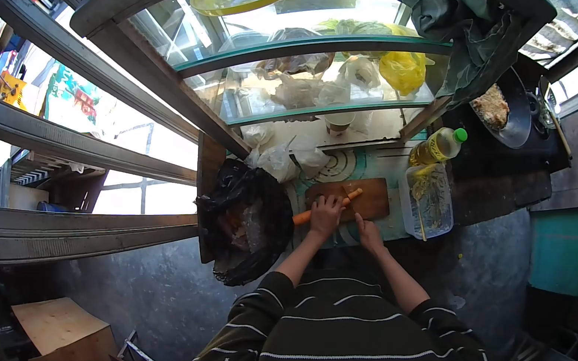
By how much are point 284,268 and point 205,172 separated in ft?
0.973

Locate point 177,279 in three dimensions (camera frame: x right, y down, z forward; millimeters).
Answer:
(-828, 724, 1419)

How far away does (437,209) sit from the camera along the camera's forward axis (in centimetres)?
58.0

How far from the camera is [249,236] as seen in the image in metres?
0.514

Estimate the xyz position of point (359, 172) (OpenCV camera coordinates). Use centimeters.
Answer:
(20.3, -2.2, 63.7)

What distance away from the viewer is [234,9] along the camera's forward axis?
0.861 ft

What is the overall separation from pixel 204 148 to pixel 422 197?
2.065 feet

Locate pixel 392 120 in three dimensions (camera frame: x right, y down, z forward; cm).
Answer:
(30.3, -17.8, 60.6)

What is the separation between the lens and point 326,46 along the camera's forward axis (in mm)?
238

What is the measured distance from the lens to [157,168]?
0.399 meters

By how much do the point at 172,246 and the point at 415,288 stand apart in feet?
5.046

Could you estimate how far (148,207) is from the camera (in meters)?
1.536

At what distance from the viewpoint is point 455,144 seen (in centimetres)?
42.8

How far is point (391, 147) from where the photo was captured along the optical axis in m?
0.636

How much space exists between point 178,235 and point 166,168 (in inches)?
5.55

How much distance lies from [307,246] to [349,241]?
0.178 m

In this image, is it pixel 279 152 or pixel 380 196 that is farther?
pixel 380 196

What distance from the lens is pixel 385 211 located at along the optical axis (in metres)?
0.606

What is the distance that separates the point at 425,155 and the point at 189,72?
57.9 cm
